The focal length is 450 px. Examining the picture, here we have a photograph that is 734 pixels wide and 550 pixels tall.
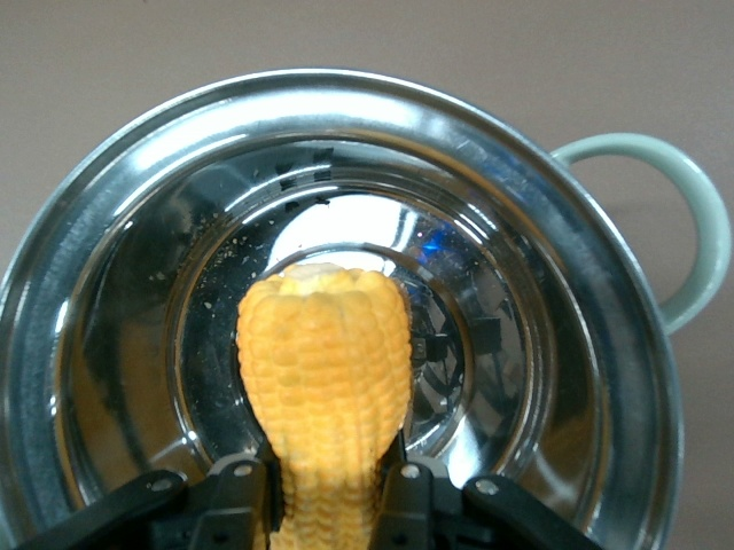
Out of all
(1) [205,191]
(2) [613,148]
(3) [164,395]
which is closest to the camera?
(2) [613,148]

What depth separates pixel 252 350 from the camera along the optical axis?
115 millimetres

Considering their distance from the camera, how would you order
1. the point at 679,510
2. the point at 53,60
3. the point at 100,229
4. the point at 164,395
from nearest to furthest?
1. the point at 100,229
2. the point at 164,395
3. the point at 679,510
4. the point at 53,60

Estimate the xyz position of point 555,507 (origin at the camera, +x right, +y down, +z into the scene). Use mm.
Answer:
(69, 85, 163)

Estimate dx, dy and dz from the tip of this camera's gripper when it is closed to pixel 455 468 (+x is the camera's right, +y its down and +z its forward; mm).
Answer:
(51, 31, 45)

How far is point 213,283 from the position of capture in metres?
0.237

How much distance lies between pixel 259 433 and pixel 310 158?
149 mm

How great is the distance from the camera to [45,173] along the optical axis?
30.3cm

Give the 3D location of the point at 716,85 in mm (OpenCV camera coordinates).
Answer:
(194, -107, 247)

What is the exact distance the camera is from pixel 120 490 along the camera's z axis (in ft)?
0.353

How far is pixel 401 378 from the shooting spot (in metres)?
0.123

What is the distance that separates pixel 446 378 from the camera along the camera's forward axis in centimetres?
22.5

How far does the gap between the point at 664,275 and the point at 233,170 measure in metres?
0.242

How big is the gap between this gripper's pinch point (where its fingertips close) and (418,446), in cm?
7.5

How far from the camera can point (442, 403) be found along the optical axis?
225 millimetres

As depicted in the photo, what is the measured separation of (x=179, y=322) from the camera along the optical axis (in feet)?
0.762

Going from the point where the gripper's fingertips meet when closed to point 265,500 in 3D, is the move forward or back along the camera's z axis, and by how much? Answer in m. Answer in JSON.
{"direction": "back", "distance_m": 0.053}

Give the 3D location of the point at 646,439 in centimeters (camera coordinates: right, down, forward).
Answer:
(8.5, 5.0, 13.5)

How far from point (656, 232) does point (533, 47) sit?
0.129 meters

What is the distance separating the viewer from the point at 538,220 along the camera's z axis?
0.143 m

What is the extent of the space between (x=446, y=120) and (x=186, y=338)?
6.99 inches

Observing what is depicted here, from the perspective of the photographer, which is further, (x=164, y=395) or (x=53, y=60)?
(x=53, y=60)

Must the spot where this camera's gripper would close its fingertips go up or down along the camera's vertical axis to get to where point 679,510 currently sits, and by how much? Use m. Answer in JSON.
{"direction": "down", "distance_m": 0.078}

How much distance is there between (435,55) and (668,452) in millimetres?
235

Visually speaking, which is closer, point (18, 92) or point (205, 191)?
point (205, 191)

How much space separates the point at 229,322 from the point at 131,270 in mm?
58
